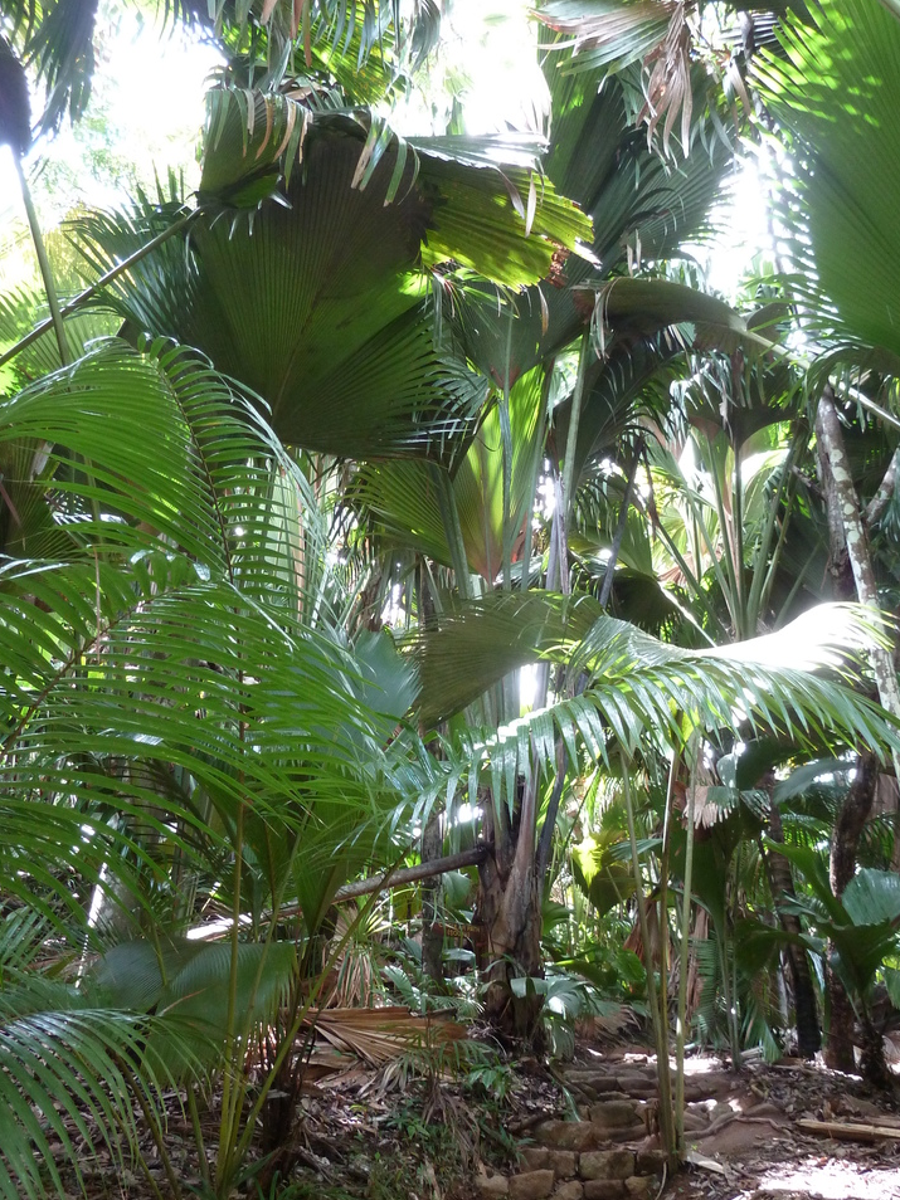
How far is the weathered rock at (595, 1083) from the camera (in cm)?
428.9
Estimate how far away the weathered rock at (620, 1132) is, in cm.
379.6
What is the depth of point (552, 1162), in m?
3.459
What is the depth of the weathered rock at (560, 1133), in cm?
359.8
